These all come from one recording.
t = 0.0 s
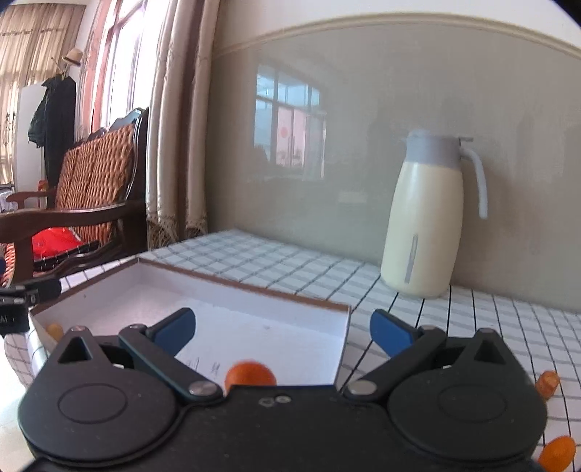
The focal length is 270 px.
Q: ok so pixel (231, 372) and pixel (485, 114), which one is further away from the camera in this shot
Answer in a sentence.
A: Checking pixel (231, 372) against pixel (485, 114), the farther from the camera turns out to be pixel (485, 114).
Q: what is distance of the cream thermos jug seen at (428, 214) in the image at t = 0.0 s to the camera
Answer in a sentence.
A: The camera sees the cream thermos jug seen at (428, 214) in the image at t = 0.0 s at a depth of 369 millimeters.
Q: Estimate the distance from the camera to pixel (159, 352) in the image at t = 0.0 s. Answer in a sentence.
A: The distance from the camera to pixel (159, 352) in the image at t = 0.0 s comes out to 70 millimeters.
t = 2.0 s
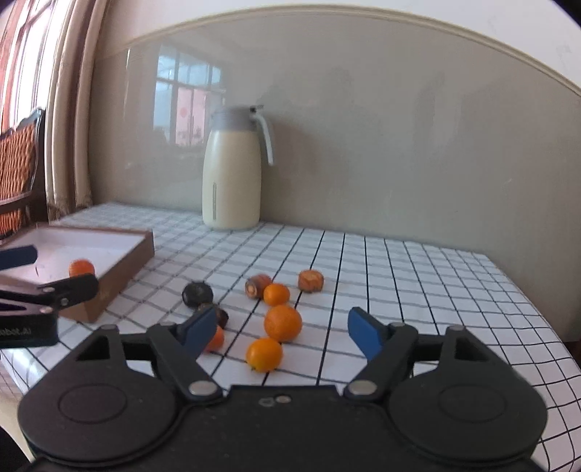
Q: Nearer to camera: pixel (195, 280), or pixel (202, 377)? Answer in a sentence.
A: Between pixel (195, 280) and pixel (202, 377), the one that comes first in depth is pixel (202, 377).
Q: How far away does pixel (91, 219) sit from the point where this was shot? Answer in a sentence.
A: From where the picture was taken, pixel (91, 219) is about 600 millimeters away.
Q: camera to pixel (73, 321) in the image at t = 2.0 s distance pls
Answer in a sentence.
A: Pixel (73, 321) in the image at t = 2.0 s lies at roughly 250 millimeters from the camera.
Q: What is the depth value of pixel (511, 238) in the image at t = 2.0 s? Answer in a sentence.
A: Pixel (511, 238) in the image at t = 2.0 s lies at roughly 516 millimeters from the camera.
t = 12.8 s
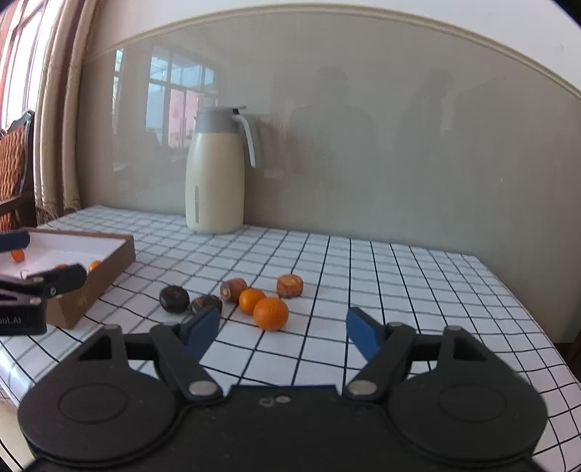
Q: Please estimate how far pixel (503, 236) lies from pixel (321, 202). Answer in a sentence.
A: The distance of pixel (503, 236) from pixel (321, 202) is about 480 millimeters.
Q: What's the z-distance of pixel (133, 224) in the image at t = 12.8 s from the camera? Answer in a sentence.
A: From the lens, pixel (133, 224) in the image at t = 12.8 s is about 594 millimeters away.
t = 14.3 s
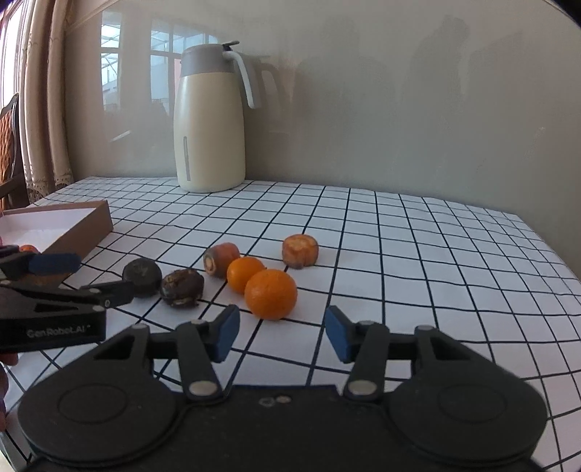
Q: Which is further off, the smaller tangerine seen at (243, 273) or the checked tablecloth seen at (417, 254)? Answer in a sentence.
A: Comparing the smaller tangerine seen at (243, 273) with the checked tablecloth seen at (417, 254), the object at greater depth is the checked tablecloth.
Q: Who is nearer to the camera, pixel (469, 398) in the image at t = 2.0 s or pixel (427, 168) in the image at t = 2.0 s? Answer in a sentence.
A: Of the two, pixel (469, 398) in the image at t = 2.0 s and pixel (427, 168) in the image at t = 2.0 s, the one nearest the camera is pixel (469, 398) in the image at t = 2.0 s.
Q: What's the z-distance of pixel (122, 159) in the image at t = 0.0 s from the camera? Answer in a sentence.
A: The camera sees pixel (122, 159) in the image at t = 0.0 s at a depth of 792 millimeters.
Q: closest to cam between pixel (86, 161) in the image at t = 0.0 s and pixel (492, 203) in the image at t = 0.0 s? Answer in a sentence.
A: In the comparison between pixel (86, 161) in the image at t = 0.0 s and pixel (492, 203) in the image at t = 0.0 s, the closer to the camera is pixel (492, 203) in the image at t = 0.0 s.
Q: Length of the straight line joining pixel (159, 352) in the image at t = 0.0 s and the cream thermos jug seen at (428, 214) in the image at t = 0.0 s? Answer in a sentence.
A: The real-world distance between pixel (159, 352) in the image at t = 0.0 s and the cream thermos jug seen at (428, 214) in the image at t = 0.0 s is approximately 403 millimeters.
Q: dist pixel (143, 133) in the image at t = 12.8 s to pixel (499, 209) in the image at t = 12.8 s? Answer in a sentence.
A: Pixel (143, 133) in the image at t = 12.8 s and pixel (499, 209) in the image at t = 12.8 s are 964 millimeters apart.
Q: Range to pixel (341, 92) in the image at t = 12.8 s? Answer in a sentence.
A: The camera is separated from pixel (341, 92) in the image at t = 12.8 s by 512 millimeters.
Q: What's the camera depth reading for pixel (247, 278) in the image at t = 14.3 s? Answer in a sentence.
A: Relative to the camera, pixel (247, 278) in the image at t = 14.3 s sits at a depth of 218 millimeters.
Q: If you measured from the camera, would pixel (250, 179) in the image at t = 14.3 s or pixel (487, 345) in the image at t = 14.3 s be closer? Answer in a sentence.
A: Between pixel (250, 179) in the image at t = 14.3 s and pixel (487, 345) in the image at t = 14.3 s, the one that comes first in depth is pixel (487, 345) in the image at t = 14.3 s.
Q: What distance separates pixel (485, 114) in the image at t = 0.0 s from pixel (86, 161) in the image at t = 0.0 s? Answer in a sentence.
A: The direct distance between pixel (485, 114) in the image at t = 0.0 s and pixel (86, 161) in the image at t = 0.0 s works out to 1622 millimeters.
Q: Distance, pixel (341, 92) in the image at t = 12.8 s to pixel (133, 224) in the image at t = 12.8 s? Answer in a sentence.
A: As the crow flies, pixel (341, 92) in the image at t = 12.8 s to pixel (133, 224) in the image at t = 12.8 s is 576 millimeters.
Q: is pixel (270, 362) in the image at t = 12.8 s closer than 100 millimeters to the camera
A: no
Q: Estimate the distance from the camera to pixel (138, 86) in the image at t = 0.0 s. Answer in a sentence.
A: Pixel (138, 86) in the image at t = 0.0 s is at a depth of 1145 millimeters.
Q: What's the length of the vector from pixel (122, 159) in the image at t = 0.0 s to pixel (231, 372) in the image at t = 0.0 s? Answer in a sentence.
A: The distance of pixel (122, 159) in the image at t = 0.0 s from pixel (231, 372) in the image at t = 0.0 s is about 887 millimeters.
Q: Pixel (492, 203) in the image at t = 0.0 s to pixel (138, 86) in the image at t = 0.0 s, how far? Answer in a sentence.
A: A straight line from pixel (492, 203) in the image at t = 0.0 s to pixel (138, 86) in the image at t = 0.0 s would be 1626 millimeters long.
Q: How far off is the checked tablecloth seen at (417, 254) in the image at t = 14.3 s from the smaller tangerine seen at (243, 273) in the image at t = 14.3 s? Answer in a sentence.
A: The segment joining the smaller tangerine seen at (243, 273) in the image at t = 14.3 s and the checked tablecloth seen at (417, 254) in the image at t = 14.3 s has a length of 197 millimeters.
